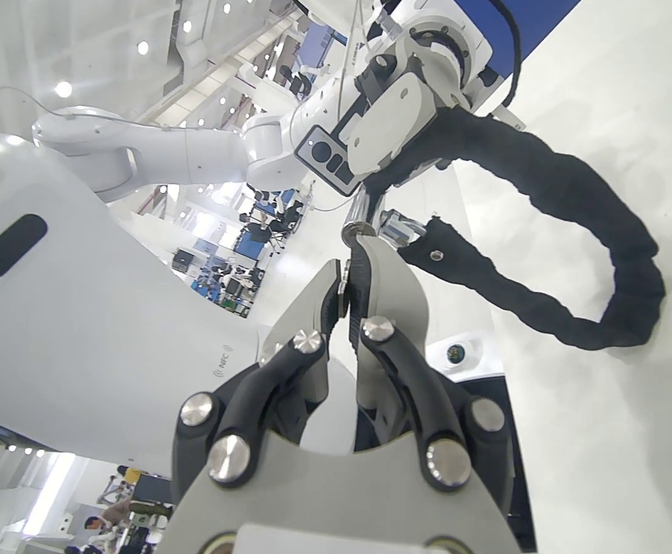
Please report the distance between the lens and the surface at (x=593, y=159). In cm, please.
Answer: 29.9cm
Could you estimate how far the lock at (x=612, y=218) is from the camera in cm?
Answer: 17.0cm
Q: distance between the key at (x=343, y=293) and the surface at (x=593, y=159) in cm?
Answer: 38.2cm
